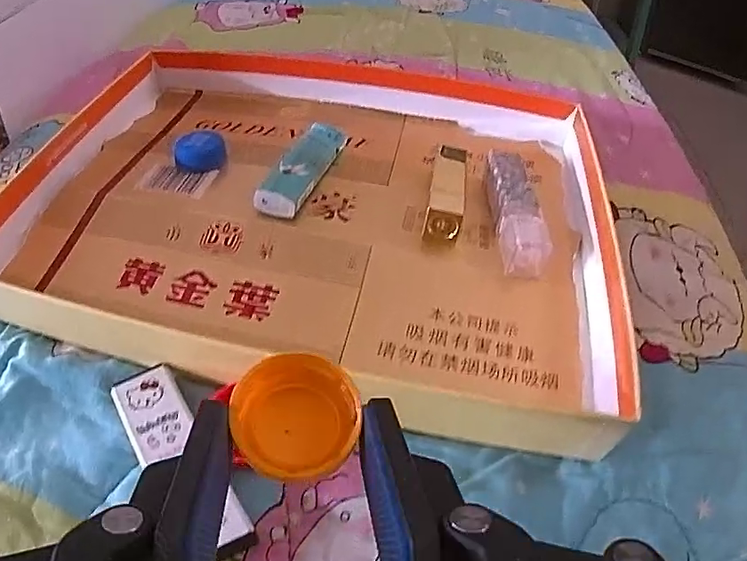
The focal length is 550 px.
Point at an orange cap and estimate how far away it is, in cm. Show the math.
Location: (298, 416)
Endpoints: (294, 353), (294, 483)
Apparent span = 483 - 353 = 130 px
Physical span ~ 3.0 cm
Distance from the camera = focal length * physical span / apparent span = 550 * 3.0 / 130 = 12.7 cm
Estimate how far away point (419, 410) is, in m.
0.182
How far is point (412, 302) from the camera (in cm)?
23.7
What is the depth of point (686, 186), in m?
0.305
